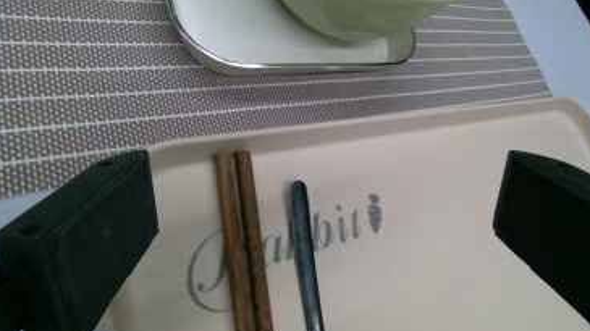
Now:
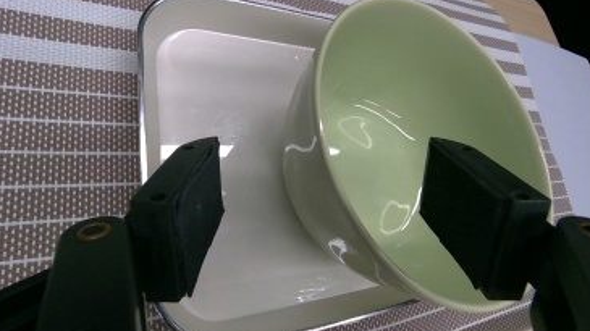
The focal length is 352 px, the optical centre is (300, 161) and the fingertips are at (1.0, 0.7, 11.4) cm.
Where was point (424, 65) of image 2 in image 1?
out of view
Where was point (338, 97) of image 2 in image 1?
out of view
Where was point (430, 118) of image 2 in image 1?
out of view
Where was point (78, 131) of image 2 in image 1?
out of view
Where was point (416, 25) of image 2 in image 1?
out of view
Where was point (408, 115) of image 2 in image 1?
out of view
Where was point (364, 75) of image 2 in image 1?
out of view
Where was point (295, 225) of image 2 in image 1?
[280, 17]
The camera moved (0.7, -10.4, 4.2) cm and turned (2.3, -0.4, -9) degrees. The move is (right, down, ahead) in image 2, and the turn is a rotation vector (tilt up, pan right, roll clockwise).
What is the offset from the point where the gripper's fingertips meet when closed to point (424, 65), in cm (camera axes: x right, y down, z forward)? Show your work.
Same point in image 1: out of view, so can't triangulate
Depth ≈ 17.0 cm
Right of the camera = (x − centre x) × depth ÷ focal length = (424 − 300) × 17.0 ÷ 352 = 6.0 cm
Down from the camera = (y − centre y) × depth ÷ focal length = (65 − 161) × 17.0 ÷ 352 = -4.6 cm
From the fingertips = (right, down, depth) − fingertips = (6.0, -4.6, 17.0) − (1.0, 0.7, 11.4) = (5.0, -5.3, 5.6) cm
Would closing now pinch that exact spot? no
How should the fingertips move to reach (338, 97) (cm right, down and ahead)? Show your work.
Same point in image 1: out of view, so can't triangulate
Depth ≈ 18.0 cm
Right of the camera = (x − centre x) × depth ÷ focal length = (338 − 300) × 18.0 ÷ 352 = 1.9 cm
Down from the camera = (y − centre y) × depth ÷ focal length = (97 − 161) × 18.0 ÷ 352 = -3.3 cm
From the fingertips = (right, down, depth) − fingertips = (1.9, -3.3, 18.0) − (1.0, 0.7, 11.4) = (0.9, -4.0, 6.6) cm
Would closing now pinch that exact spot? no
